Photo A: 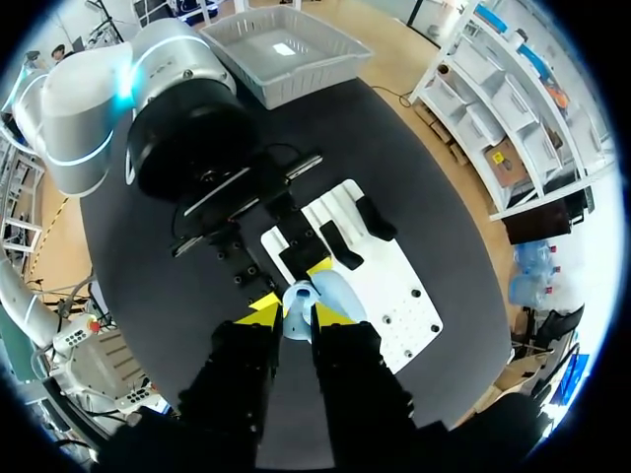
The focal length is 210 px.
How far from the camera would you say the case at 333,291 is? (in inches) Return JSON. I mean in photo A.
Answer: {"estimate_in": 4.8}
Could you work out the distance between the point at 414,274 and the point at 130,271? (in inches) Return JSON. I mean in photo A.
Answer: {"estimate_in": 17.9}
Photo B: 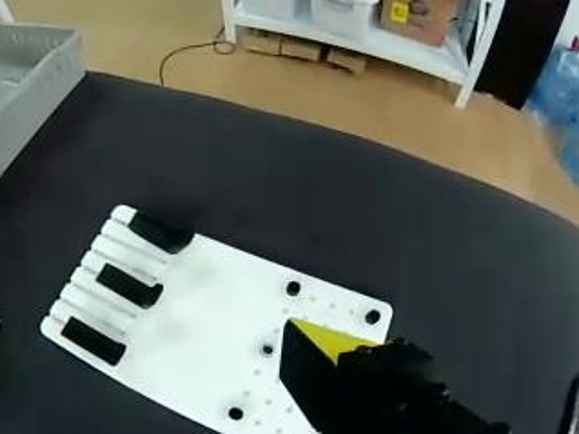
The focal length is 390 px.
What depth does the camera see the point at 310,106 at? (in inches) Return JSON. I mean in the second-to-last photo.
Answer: {"estimate_in": 12.7}
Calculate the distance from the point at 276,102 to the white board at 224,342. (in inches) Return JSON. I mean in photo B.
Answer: {"estimate_in": 52.6}
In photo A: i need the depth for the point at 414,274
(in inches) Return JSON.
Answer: {"estimate_in": 10.9}
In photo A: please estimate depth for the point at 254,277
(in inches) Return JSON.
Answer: {"estimate_in": 5.3}
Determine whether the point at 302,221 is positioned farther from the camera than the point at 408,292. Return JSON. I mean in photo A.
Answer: {"estimate": false}
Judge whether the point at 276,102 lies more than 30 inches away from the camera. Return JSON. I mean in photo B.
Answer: {"estimate": true}
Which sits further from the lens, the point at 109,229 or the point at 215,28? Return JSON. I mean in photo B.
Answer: {"estimate": "point at 215,28"}
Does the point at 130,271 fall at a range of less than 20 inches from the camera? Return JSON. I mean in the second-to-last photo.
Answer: {"estimate": true}
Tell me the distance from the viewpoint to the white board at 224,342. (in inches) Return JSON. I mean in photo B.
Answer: {"estimate_in": 12.5}
